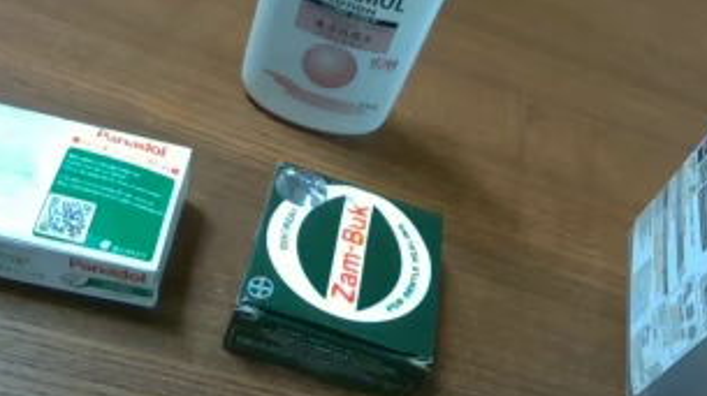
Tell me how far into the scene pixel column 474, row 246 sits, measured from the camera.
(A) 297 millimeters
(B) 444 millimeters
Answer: A
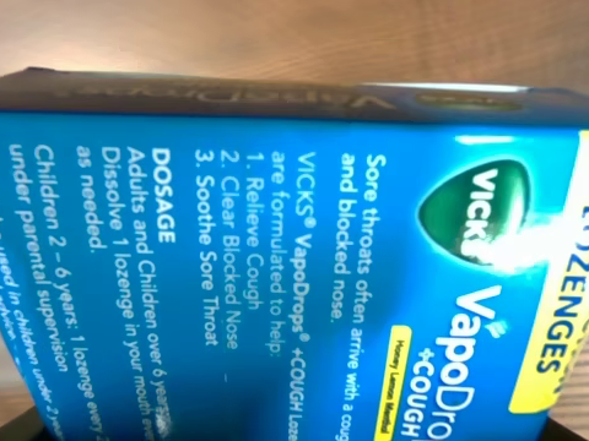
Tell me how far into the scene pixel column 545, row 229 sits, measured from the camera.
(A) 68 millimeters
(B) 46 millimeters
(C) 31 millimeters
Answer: B
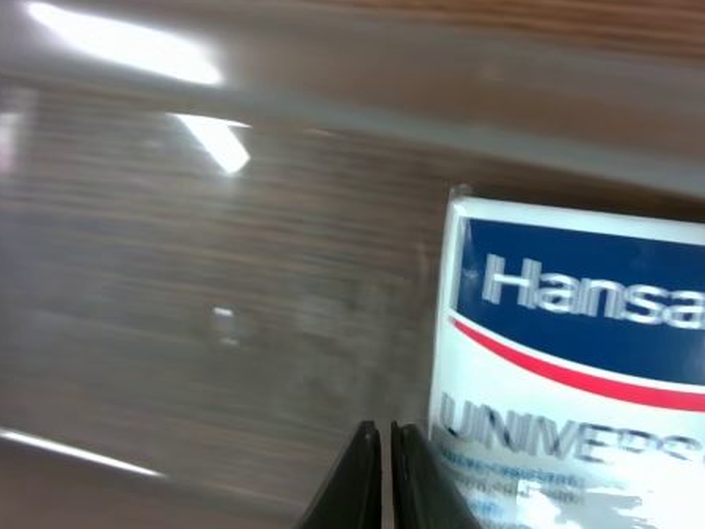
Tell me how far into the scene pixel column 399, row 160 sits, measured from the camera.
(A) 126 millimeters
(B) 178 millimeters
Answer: A
